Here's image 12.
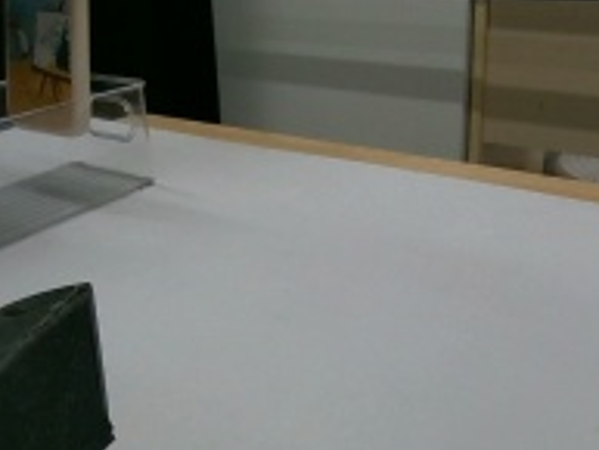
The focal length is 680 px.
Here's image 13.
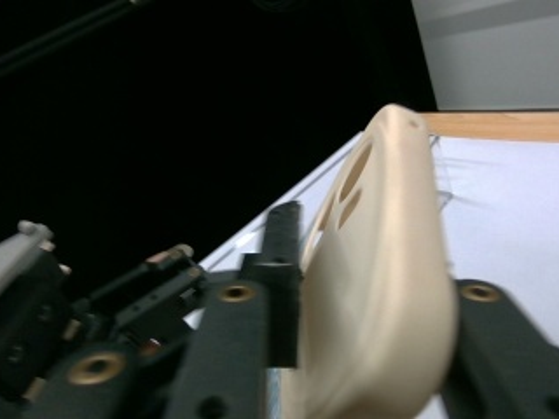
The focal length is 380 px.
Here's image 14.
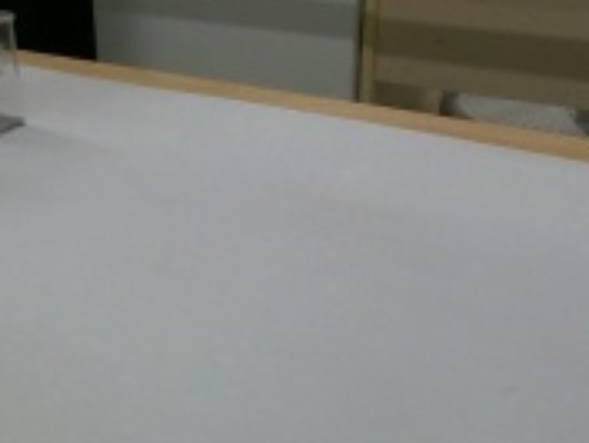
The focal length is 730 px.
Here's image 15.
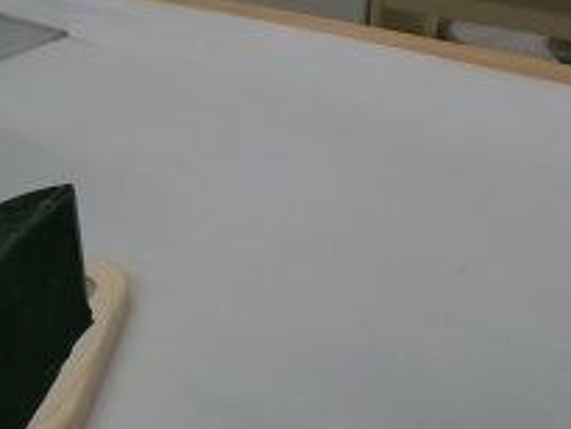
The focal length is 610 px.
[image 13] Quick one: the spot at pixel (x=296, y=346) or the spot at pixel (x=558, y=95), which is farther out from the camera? The spot at pixel (x=558, y=95)
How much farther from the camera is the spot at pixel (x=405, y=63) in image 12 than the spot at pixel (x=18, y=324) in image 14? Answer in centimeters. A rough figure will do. 132 cm
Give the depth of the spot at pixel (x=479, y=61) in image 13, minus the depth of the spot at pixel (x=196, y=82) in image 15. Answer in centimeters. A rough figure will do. 106 cm
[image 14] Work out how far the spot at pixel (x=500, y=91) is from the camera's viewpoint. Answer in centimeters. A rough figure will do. 152 cm
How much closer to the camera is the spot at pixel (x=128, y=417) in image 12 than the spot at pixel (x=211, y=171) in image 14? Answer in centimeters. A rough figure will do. 15 cm
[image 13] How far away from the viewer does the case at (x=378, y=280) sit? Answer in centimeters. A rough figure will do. 7 cm
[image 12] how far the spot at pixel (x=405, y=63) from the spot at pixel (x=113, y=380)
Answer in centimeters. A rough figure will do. 143 cm
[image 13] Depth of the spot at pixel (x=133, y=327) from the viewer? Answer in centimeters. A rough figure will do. 18 cm
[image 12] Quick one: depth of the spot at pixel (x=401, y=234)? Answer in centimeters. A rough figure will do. 40 cm
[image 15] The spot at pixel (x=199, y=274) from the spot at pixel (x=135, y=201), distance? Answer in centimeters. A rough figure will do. 6 cm
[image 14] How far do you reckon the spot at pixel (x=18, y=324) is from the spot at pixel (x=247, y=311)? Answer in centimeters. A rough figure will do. 9 cm
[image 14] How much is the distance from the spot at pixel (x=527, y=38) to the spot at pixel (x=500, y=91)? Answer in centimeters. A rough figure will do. 12 cm
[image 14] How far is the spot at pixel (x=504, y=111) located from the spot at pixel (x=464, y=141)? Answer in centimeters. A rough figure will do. 157 cm
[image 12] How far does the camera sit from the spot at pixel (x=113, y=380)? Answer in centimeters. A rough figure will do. 29 cm
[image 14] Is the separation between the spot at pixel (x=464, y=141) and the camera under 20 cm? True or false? False
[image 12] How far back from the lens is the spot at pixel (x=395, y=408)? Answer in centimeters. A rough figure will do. 25 cm
